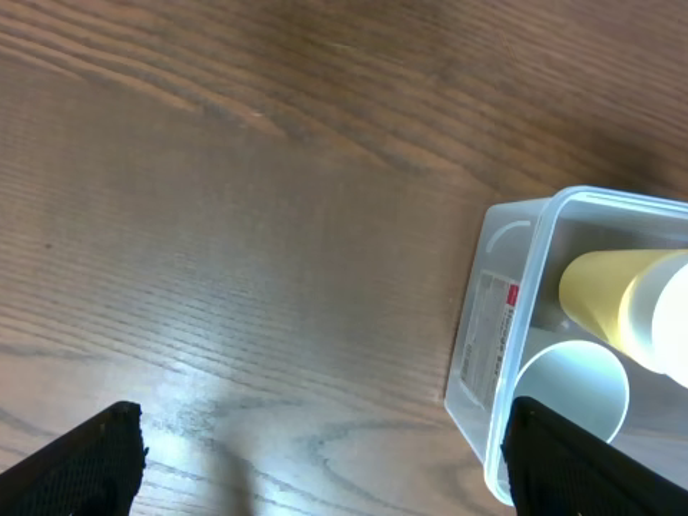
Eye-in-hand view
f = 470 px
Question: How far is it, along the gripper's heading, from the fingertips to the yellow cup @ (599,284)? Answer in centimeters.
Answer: 18.8cm.

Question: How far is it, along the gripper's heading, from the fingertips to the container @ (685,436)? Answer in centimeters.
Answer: 21.1cm.

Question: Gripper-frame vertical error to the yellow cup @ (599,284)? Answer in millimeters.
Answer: 73mm down.

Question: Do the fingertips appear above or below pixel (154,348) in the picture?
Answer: Below.

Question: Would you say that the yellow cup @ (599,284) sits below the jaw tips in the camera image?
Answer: No.

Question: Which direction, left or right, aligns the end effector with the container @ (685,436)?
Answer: Right.

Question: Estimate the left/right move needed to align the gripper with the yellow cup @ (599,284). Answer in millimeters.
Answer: 183mm right.

